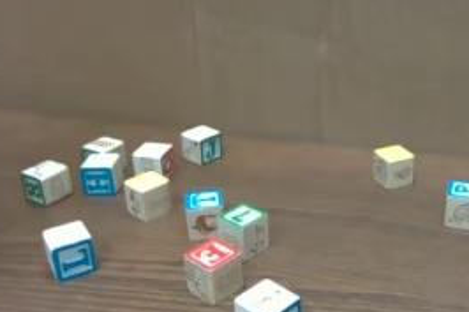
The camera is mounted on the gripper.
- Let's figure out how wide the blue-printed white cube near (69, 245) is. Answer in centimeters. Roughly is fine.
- My estimate is 3 centimeters.
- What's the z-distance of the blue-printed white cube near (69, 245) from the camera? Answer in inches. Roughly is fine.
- It's about 16 inches away.
